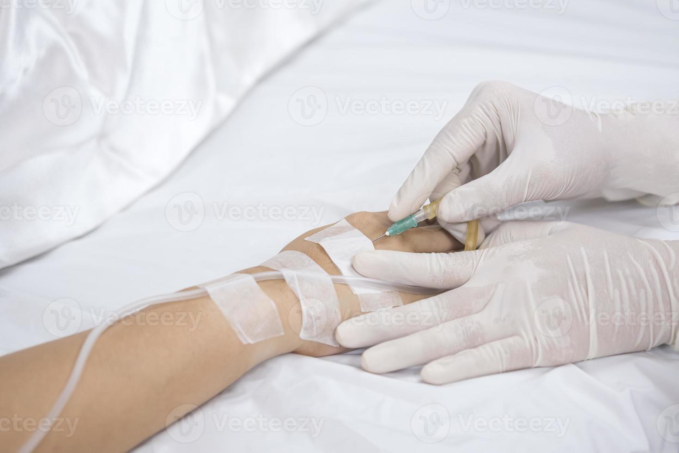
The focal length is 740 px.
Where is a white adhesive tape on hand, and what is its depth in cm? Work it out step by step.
Location: (310, 295)
Edge pixels: (288, 250), (336, 345)
Size in pixels = √((336 - 288)² + (345 - 250)²) = 106 px
Actual size ≈ 6.5 cm
Distance = focal length · actual size / size in pixels = 740 · 6.5 / 106 = 45.4 cm
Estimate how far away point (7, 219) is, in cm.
49.3
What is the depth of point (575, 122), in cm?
51.5
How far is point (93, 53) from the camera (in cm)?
53.7
